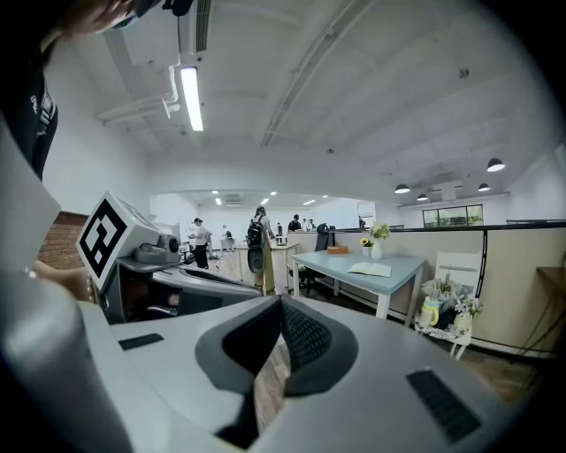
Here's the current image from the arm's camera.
How much farther than the notebook seen at 370,270 is the surface at 302,178 from the camera? [meters] Answer in JSON. -> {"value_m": 2.82}
Say whether the surface at 314,107 is located less than 4.5 m from the camera that shot this. Answer in JSON. -> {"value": true}
I want to know how far the surface at 267,168 is from the camera. [meters] Answer in JSON. -> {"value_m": 3.27}
I'm trying to tell which is farther from the camera, the surface at 394,298 or the surface at 233,291. Answer in JSON. -> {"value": "surface at 394,298"}
